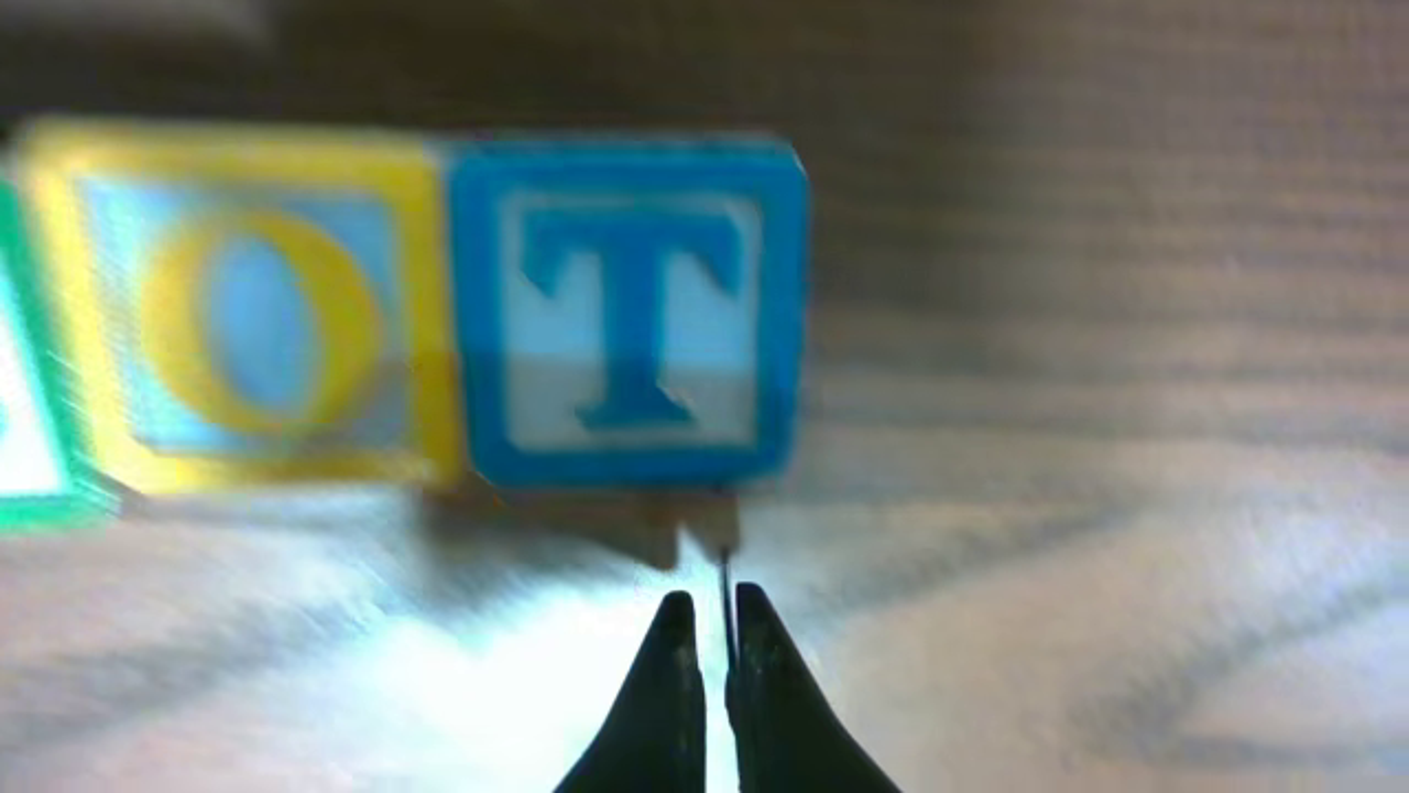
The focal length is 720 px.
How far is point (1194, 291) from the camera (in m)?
0.104
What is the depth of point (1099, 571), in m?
0.119
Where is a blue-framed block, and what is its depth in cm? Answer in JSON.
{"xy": [628, 241], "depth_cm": 6.1}
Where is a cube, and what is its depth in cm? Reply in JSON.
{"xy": [247, 239], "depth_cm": 5.7}
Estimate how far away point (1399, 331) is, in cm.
11.1
